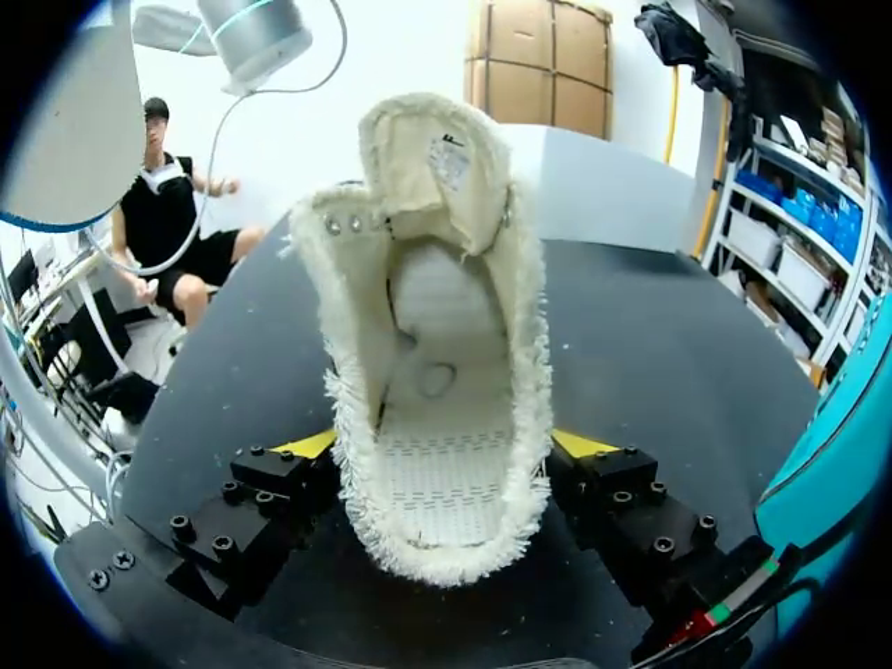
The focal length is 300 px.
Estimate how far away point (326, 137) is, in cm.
114.8
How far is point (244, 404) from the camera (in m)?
0.137
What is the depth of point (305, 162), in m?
1.206
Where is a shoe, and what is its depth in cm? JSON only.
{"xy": [434, 404], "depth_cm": 13.4}
